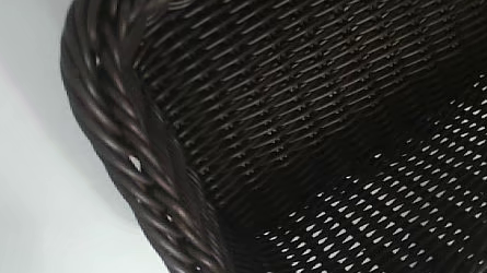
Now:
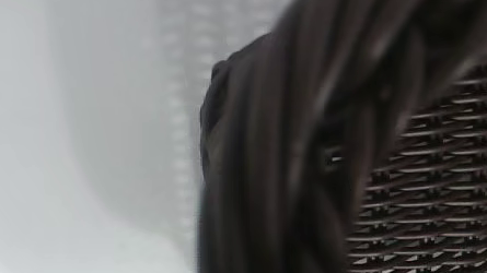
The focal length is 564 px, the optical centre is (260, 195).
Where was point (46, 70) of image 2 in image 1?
hidden
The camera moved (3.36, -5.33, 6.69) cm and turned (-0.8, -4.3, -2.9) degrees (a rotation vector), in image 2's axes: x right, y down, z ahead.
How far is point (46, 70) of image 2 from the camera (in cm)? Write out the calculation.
Match in image 1: hidden, so can't triangulate
Depth ≈ 20.0 cm
